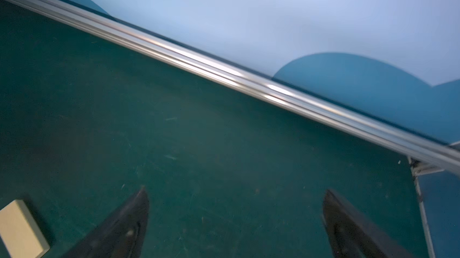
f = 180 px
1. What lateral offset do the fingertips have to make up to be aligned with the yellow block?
12.0 inches to the left.
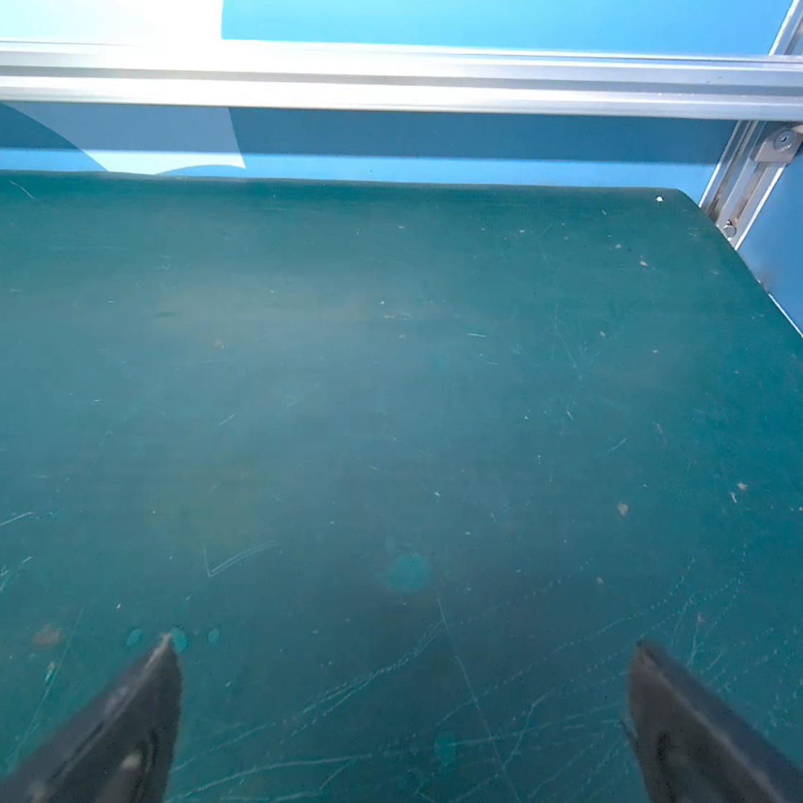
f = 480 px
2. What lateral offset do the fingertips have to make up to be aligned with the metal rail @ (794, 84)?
10.7 inches to the right.
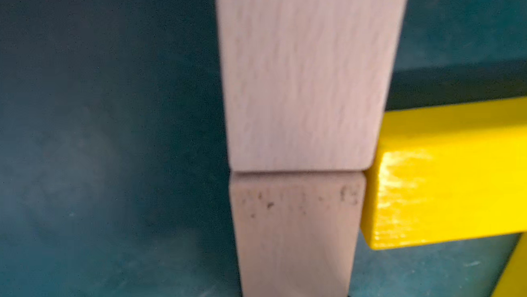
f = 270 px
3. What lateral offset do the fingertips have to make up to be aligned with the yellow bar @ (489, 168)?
1.6 inches to the right.
